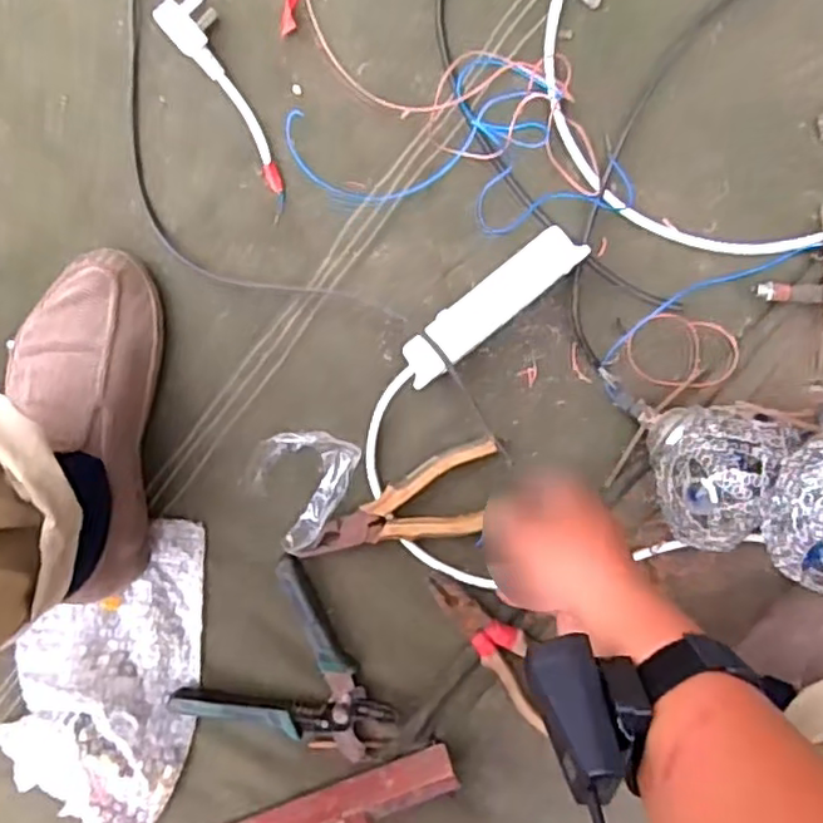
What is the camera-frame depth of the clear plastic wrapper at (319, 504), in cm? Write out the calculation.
Edge pixels: (333, 436), (285, 552)
Real size across the line of sight ≈ 9.5 cm
Size in pixels = √((333 - 285)² + (552 - 436)²) = 126 px
Focal length ≈ 790 px
Depth = focal length × real size / size in pixels = 790 × 9.5 / 126 = 59.6 cm
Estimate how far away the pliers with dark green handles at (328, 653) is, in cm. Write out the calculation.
Edge pixels: (170, 697), (397, 720)
Real size across the line of sight ≈ 17.9 cm
Size in pixels = √((397 - 170)² + (720 - 697)²) = 228 px
Depth = focal length × real size / size in pixels = 790 × 17.9 / 228 = 62.0 cm
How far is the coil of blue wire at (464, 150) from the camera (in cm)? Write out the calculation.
Edge pixels: (284, 123), (633, 202)
Real size across the line of sight ≈ 25.0 cm
Size in pixels = √((633 - 284)² + (202 - 123)²) = 358 px
Depth = focal length × real size / size in pixels = 790 × 25.0 / 358 = 55.2 cm
